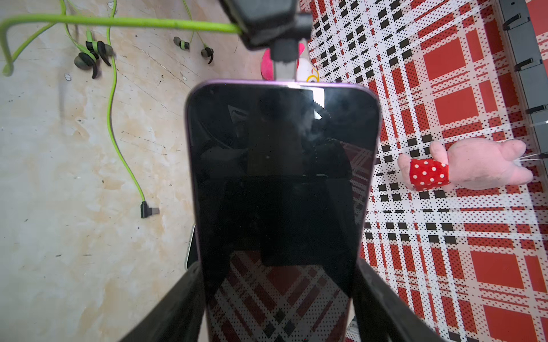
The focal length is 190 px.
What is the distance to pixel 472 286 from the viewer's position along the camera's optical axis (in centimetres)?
45.9

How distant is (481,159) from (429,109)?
189 mm

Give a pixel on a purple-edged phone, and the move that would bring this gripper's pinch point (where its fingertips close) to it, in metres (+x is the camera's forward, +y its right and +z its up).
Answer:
(281,177), offset (-0.016, 0.002, 0.047)

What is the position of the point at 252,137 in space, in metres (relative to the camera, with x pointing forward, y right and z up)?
(0.075, -0.009, 0.011)

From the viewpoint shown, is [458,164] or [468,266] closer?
[458,164]

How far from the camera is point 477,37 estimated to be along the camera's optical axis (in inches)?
17.33

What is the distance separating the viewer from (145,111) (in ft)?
0.919

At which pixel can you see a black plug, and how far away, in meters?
(284, 53), 0.064 meters

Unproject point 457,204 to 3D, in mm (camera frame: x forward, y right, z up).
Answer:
(476, 451, -84)

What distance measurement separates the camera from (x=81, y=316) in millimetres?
202

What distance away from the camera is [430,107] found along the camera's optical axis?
0.508 m

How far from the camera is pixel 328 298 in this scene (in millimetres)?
90

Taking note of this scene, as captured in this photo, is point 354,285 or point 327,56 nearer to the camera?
point 354,285

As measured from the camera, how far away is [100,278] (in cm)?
21.7

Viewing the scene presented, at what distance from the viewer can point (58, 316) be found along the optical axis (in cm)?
19.1

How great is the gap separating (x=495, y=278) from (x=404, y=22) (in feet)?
2.092

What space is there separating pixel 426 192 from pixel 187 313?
627 mm

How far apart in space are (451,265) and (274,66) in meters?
0.665

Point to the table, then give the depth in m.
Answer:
(59, 251), 0.199 m

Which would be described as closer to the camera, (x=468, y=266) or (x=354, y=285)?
(x=354, y=285)
